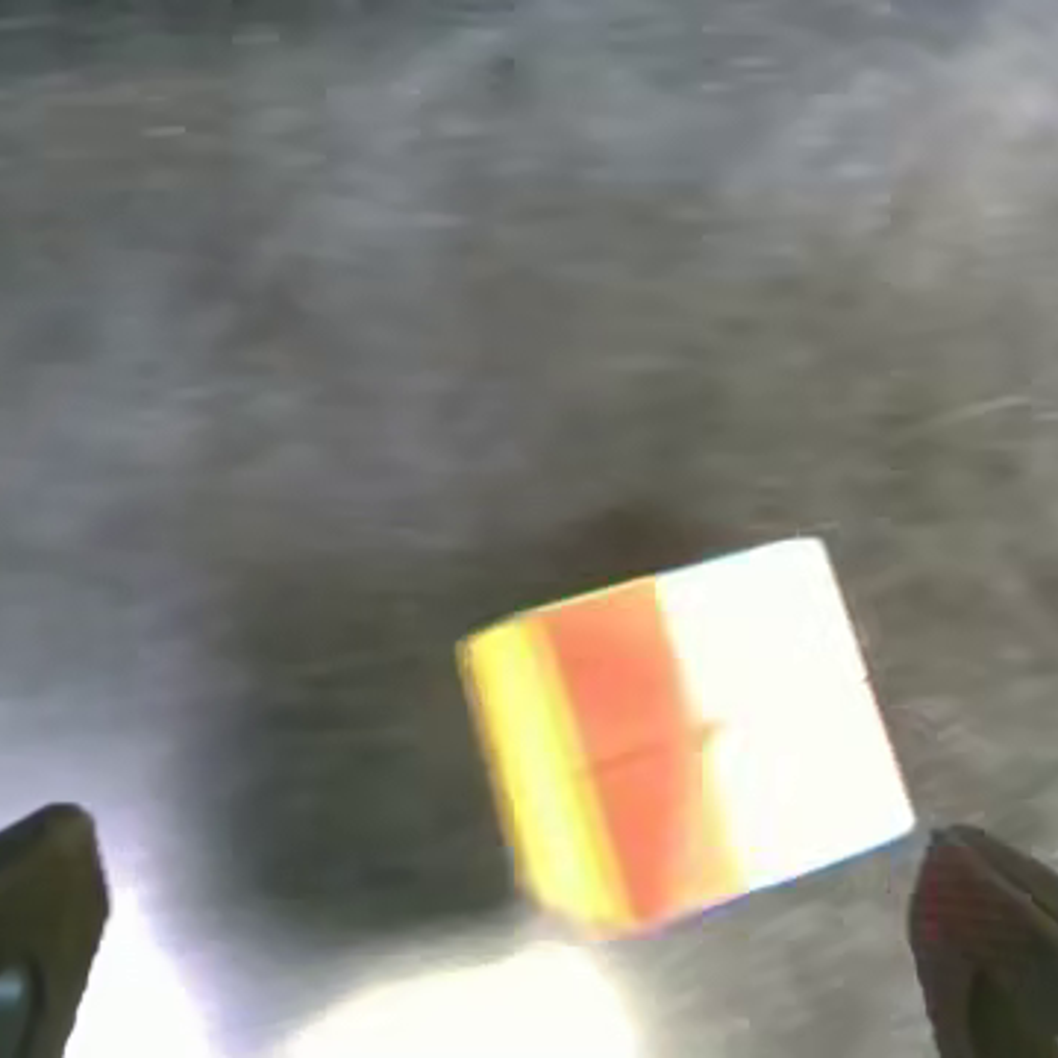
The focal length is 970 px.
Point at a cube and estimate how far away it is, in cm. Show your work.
Location: (686, 733)
Opposite edges: (628, 583), (733, 898)
Apparent size = √((733 − 628)² + (898 − 583)²) = 332 px
Actual size ≈ 5.1 cm
Depth = focal length × actual size ÷ apparent size = 970 × 5.1 ÷ 332 = 14.9 cm
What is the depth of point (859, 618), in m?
0.21
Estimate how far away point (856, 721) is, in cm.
15.9
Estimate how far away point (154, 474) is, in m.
0.19
